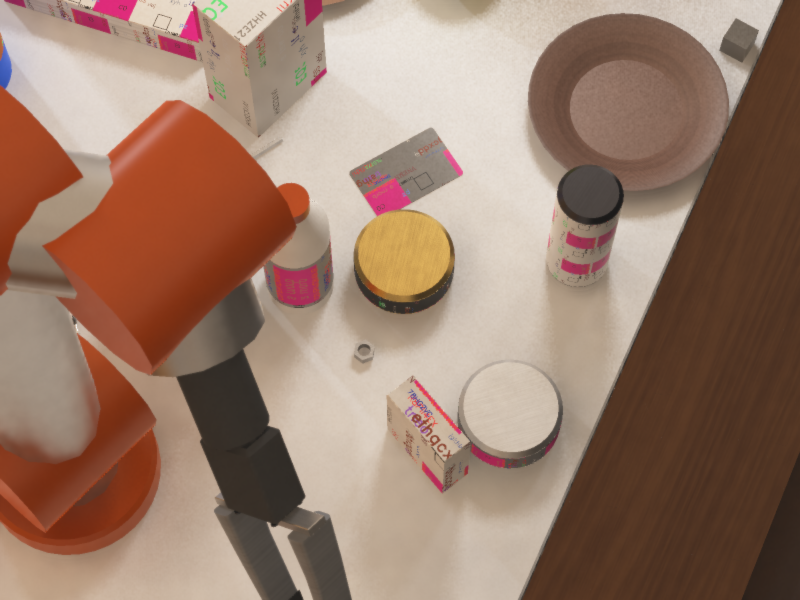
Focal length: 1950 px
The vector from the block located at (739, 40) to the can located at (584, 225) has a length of 1.0 feet.
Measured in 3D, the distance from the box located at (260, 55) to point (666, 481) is 3.2 feet.
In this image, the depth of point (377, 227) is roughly 5.4 feet.
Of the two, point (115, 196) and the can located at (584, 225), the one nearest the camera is point (115, 196).
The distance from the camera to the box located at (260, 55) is 5.2 feet.
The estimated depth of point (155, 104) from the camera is 5.6 feet.
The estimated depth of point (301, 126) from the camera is 5.6 feet.
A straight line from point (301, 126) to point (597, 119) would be 0.9 feet long.
